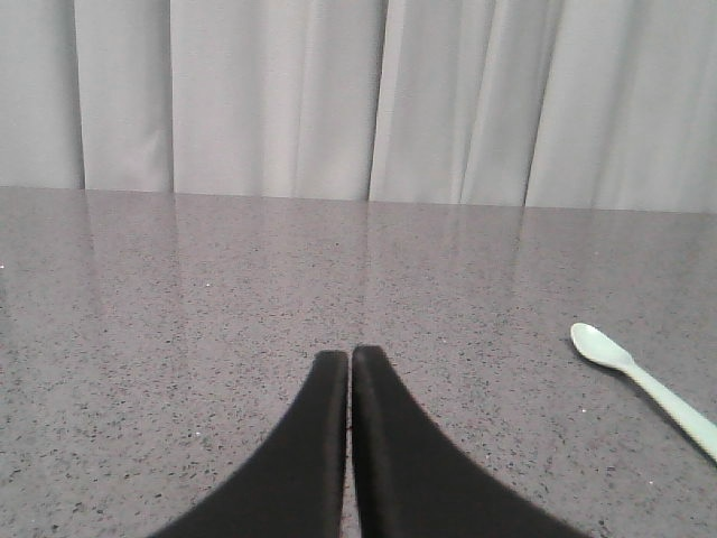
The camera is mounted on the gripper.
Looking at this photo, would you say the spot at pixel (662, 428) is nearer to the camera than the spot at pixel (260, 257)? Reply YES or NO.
YES
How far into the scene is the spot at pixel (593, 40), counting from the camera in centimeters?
72.9 centimeters, roughly.
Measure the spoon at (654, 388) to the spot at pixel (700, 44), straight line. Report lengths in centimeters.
61.8 centimeters
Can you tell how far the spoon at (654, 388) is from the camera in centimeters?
Looks like 34.9 centimeters.
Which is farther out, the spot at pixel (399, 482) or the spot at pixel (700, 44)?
I'd go with the spot at pixel (700, 44).
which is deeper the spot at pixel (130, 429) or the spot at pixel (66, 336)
I'd go with the spot at pixel (66, 336).
